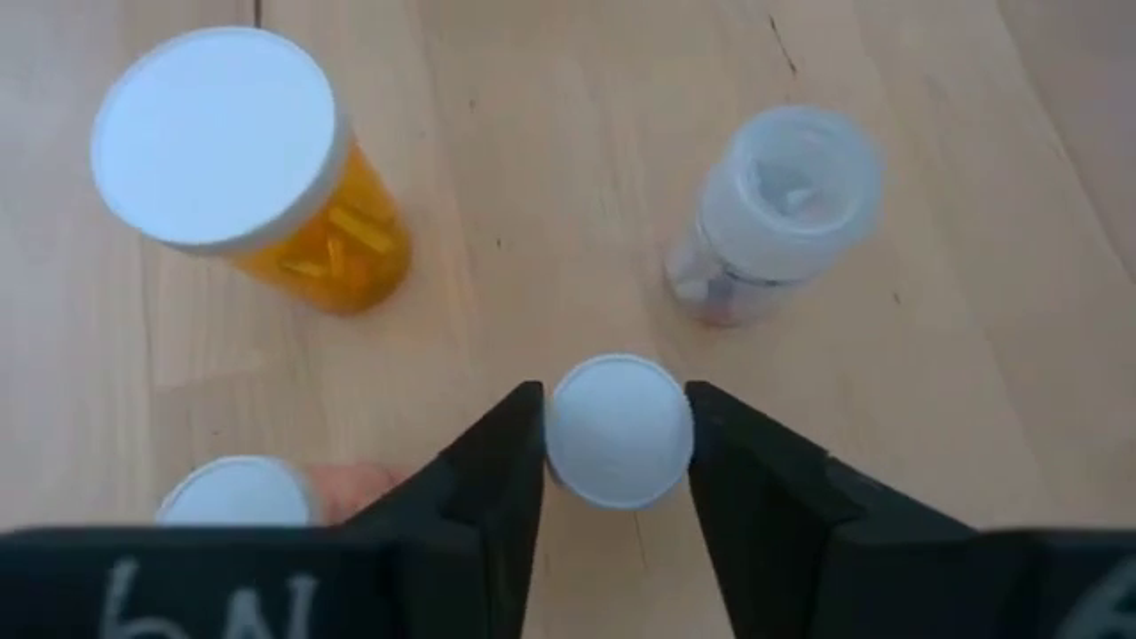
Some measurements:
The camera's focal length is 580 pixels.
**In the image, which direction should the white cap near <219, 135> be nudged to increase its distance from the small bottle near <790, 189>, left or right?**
left

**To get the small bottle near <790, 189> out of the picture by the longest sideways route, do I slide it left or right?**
left

